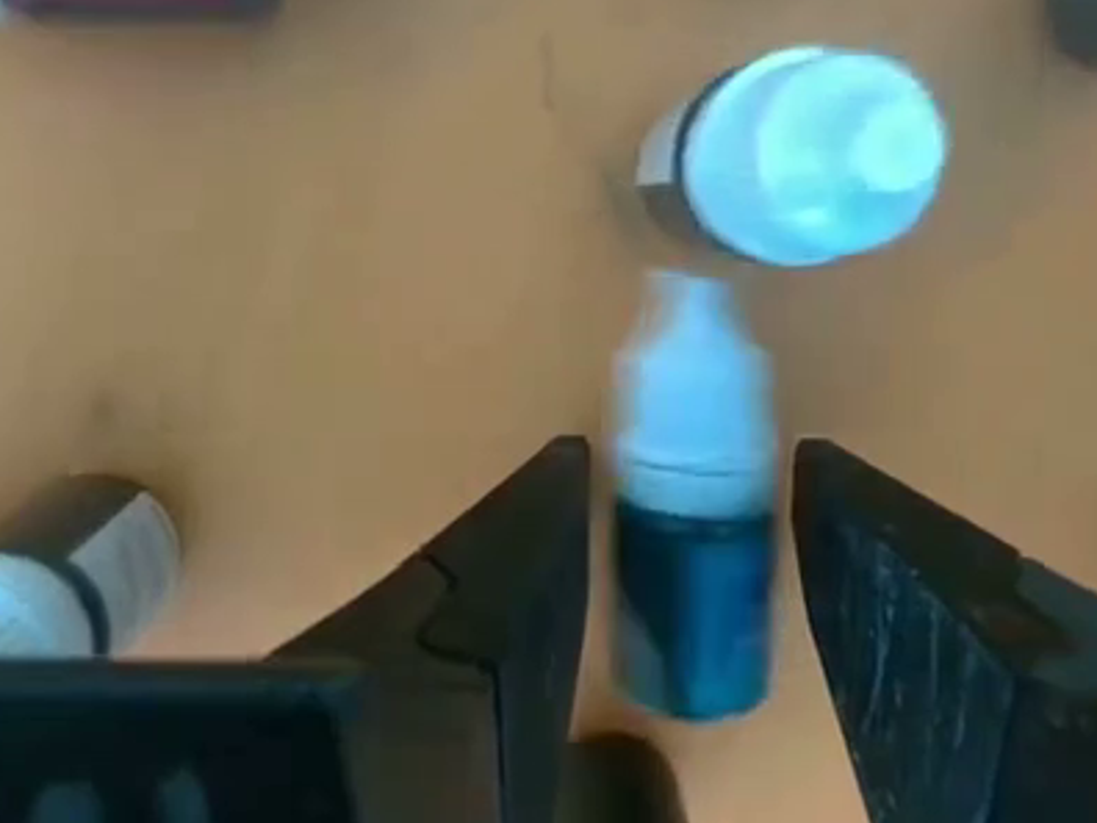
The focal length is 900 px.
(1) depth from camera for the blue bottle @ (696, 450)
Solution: 0.098 meters
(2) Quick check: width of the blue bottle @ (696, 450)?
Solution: 0.017 meters
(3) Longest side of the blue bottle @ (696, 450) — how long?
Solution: 0.049 meters
